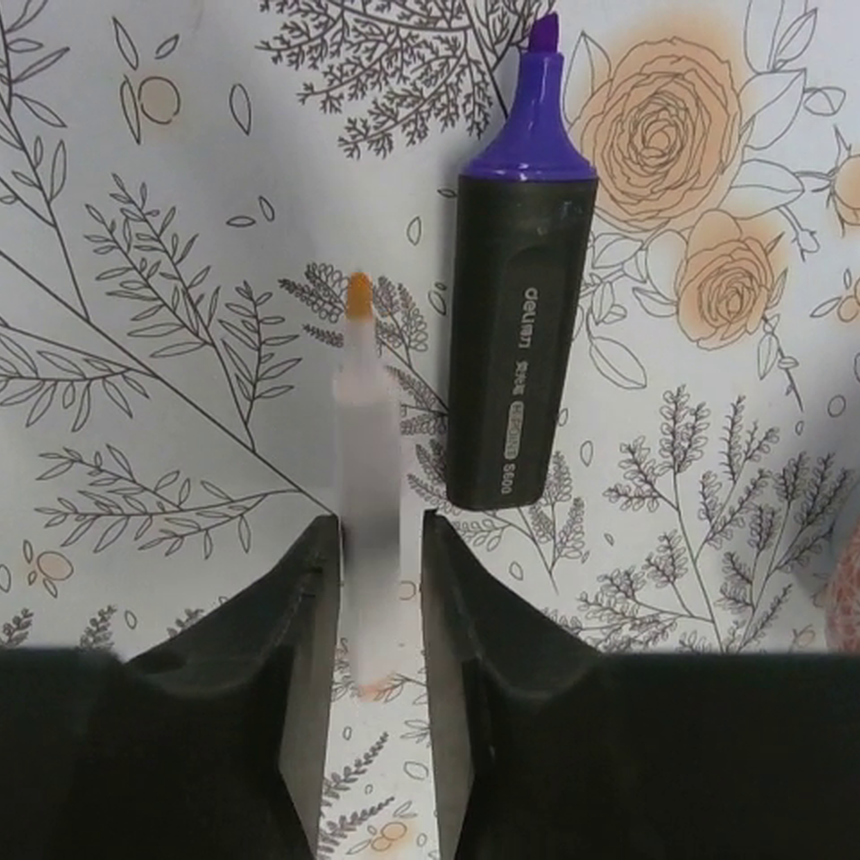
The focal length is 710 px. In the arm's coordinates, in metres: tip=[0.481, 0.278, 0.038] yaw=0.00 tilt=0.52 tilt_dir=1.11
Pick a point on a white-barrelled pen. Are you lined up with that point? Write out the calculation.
White-barrelled pen: pixel (366, 448)
Where the gripper would land: (381, 528)
Error right in the picture ≈ -0.002 m
Error up in the picture ≈ 0.017 m
Picture right, in the arm's axes = (cos(yaw), sin(yaw)) = (cos(0.00), sin(0.00)) = (1.000, 0.000)
Picture up, in the arm's axes = (-sin(yaw), cos(yaw)) = (0.000, 1.000)
Move = error right × picture right + error up × picture up = -0.002 × (1.000, 0.000) + 0.017 × (0.000, 1.000) = (-0.002, 0.017) m
Target = tip + move = (0.481, 0.278) + (-0.002, 0.017) = (0.479, 0.295) m
Distance to move = √((-0.002)² + 0.017²) = 0.017 m
Lined up (within 0.02 m)? 0.017 < 0.02, so yes
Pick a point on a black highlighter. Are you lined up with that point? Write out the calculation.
Black highlighter: pixel (515, 341)
Where the gripper would land: (381, 528)
Error right in the picture ≈ 0.029 m
Error up in the picture ≈ 0.038 m
Picture right, in the arm's axes = (cos(yaw), sin(yaw)) = (cos(0.00), sin(0.00)) = (1.000, 0.000)
Picture up, in the arm's axes = (-sin(yaw), cos(yaw)) = (0.000, 1.000)
Move = error right × picture right + error up × picture up = 0.029 × (1.000, 0.000) + 0.038 × (0.000, 1.000) = (0.029, 0.038) m
Target = tip + move = (0.481, 0.278) + (0.029, 0.038) = (0.510, 0.316) m
Distance to move = √(0.029² + 0.038²) = 0.048 m
Lined up (within 0.02 m)? 0.048 ≥ 0.02, so no
